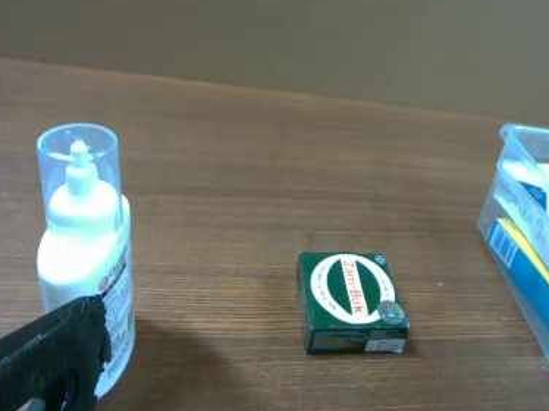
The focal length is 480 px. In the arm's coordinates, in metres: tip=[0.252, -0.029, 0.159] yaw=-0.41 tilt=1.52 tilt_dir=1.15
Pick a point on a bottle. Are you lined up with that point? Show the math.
Bottle: at (85, 248)
Going straight down, the gripper lands: below the image
Error right in the image: about -0.097 m
Error up in the image: about 0.084 m
Image right, in the arm's axes = (cos(yaw), sin(yaw)) = (cos(-0.41), sin(-0.41)) = (0.917, -0.399)
Image up, in the arm's axes = (-sin(yaw), cos(yaw)) = (0.399, 0.917)
Move = error right * image right + error up * image up = -0.097 * (0.917, -0.399) + 0.084 * (0.399, 0.917) = (-0.055, 0.116) m
Target = tip + move = (0.252, -0.029) + (-0.055, 0.116) = (0.197, 0.087) m
Distance to move = sqrt((-0.055)^2 + 0.116^2) = 0.128 m
Lined up (within 0.02 m)? 0.128 >= 0.02, so no
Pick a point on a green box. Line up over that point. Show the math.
Green box: at (350, 303)
Going straight down, the gripper lands: below the image
Error right in the image: about 0.026 m
Error up in the image: about 0.146 m
Image right, in the arm's axes = (cos(yaw), sin(yaw)) = (cos(-0.41), sin(-0.41)) = (0.917, -0.399)
Image up, in the arm's axes = (-sin(yaw), cos(yaw)) = (0.399, 0.917)
Move = error right * image right + error up * image up = 0.026 * (0.917, -0.399) + 0.146 * (0.399, 0.917) = (0.082, 0.124) m
Target = tip + move = (0.252, -0.029) + (0.082, 0.124) = (0.334, 0.095) m
Distance to move = sqrt(0.082^2 + 0.124^2) = 0.149 m
Lined up before the move (within 0.02 m)? 0.149 >= 0.02, so no
